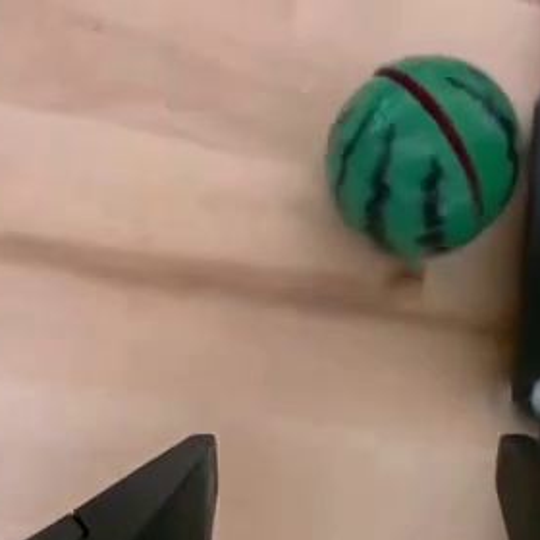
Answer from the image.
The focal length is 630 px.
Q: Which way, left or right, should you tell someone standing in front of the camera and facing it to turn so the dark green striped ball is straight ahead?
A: left
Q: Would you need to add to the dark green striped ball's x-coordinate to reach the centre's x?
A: no
